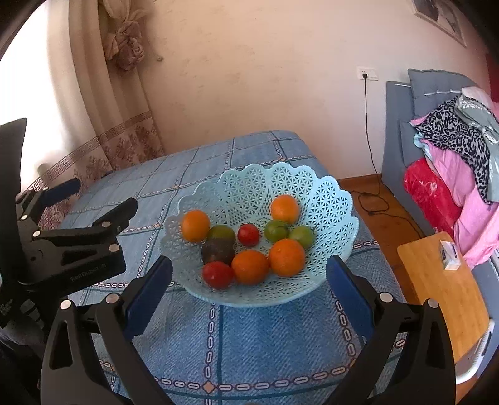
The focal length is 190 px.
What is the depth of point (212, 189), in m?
0.28
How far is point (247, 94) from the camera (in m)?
1.08
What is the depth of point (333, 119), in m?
1.14
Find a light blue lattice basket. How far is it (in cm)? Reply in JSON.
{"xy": [241, 197], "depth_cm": 29.0}
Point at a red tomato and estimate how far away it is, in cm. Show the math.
Pixel: (219, 274)
Endpoints: (203, 266), (231, 283)
Size in the image = √((231 - 203)² + (283 - 266)²) = 33 px
True size ≈ 3.0 cm
Distance from the camera = focal length · true size / size in the image = 190 · 3.0 / 33 = 17.3 cm
